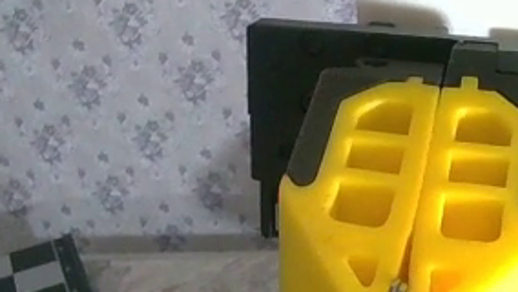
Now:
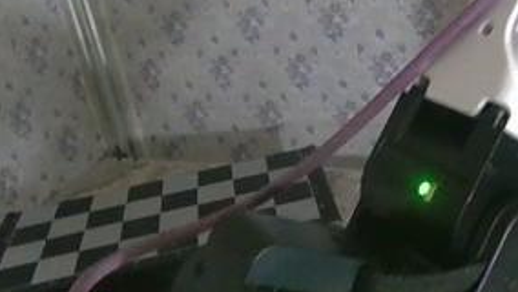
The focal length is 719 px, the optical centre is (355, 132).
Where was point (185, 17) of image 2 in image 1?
out of view
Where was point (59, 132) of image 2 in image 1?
out of view
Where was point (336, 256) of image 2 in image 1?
moved
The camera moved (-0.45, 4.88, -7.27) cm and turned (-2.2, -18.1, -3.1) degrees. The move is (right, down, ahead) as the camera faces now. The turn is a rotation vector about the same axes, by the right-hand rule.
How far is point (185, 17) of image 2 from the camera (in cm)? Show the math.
Match in image 1: out of view, so can't triangulate
Depth ≈ 95.0 cm
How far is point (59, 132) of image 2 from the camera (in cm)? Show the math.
Match in image 1: out of view, so can't triangulate
Depth ≈ 97.0 cm
